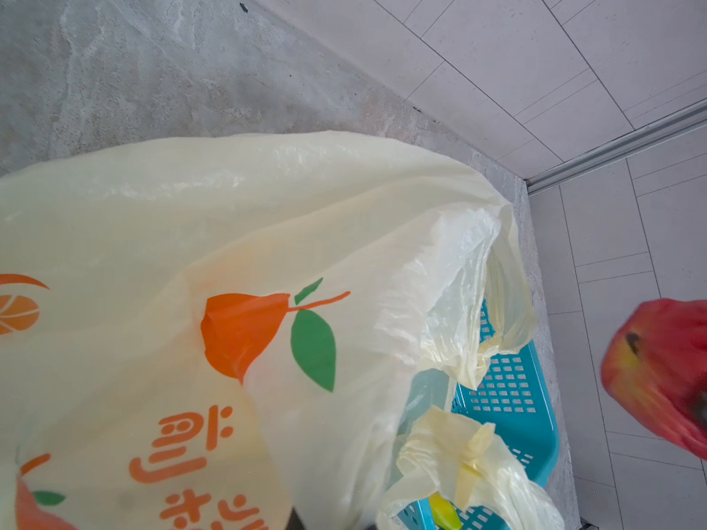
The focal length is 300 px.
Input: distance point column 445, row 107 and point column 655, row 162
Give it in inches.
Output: 18.4
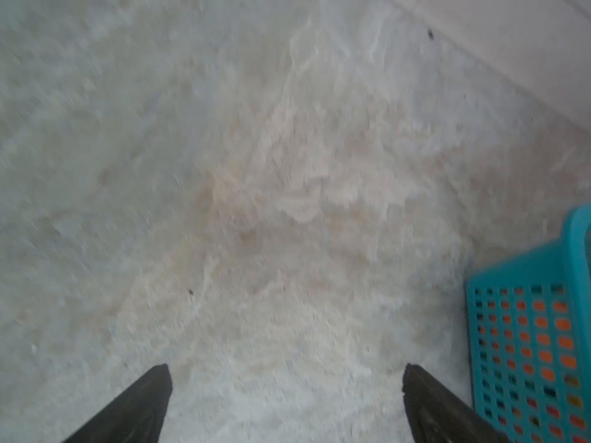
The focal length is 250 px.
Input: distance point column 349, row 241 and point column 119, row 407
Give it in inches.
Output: 7.8
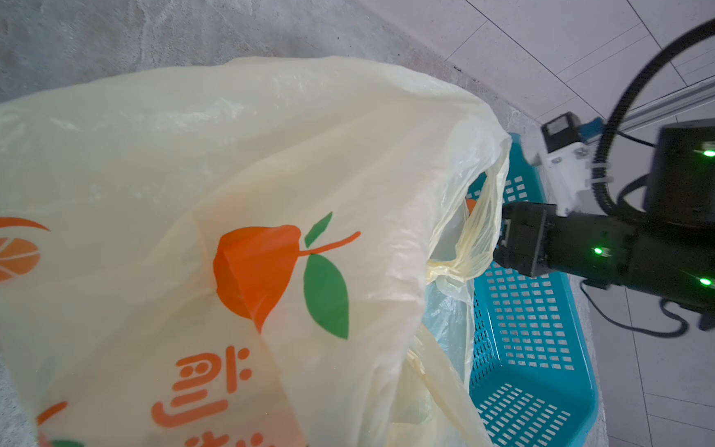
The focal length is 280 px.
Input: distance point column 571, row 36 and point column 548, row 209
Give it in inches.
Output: 17.0
